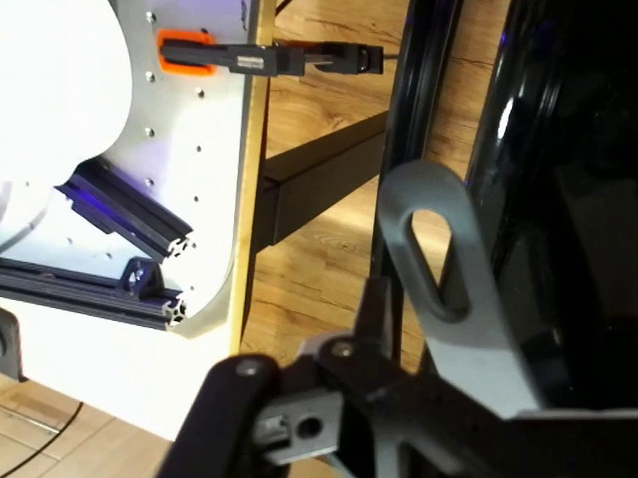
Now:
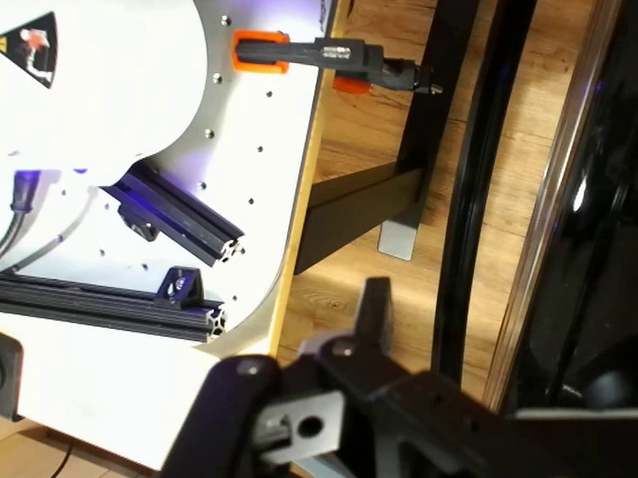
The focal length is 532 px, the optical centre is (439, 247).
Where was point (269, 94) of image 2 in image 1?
[201, 94]
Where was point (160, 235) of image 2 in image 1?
[114, 231]
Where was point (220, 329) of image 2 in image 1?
[180, 316]
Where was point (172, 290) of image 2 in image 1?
[133, 279]
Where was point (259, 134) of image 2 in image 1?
[197, 134]
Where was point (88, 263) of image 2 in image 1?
[60, 249]
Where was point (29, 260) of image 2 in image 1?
[8, 244]
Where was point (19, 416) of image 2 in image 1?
[25, 377]
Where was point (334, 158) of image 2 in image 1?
[337, 100]
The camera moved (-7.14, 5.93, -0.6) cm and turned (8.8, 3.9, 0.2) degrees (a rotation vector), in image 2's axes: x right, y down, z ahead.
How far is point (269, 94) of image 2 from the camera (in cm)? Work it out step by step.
Same point in image 1: (201, 94)
Lens distortion: small
With the camera's turn undone = (201, 94) rotated by (-8.8, -3.9, -0.2) degrees = (164, 177)
Shift in x = 164 - 269 = -105 px
Pixels from centre = 164 - 439 = -275 px
Depth = (focal length * move right - pixels from centre * move ahead) / shift = (532 * (-7.14) - (-275) * (-0.6)) / (-105) = (-3798.48 - 165) / (-105) = -3963.48 / (-105) = 37.7 cm
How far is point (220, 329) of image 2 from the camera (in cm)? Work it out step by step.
Same point in image 1: (180, 316)
Lens distortion: small
With the camera's turn undone = (180, 316) rotated by (-8.8, -3.9, -0.2) degrees = (124, 407)
Shift in x = 124 - 220 = -96 px
Pixels from centre = 124 - 439 = -315 px
Depth = (focal length * move right - pixels from centre * move ahead) / shift = (532 * (-7.14) - (-315) * (-0.6)) / (-96) = (-3798.48 - 189) / (-96) = -3987.48 / (-96) = 41.5 cm
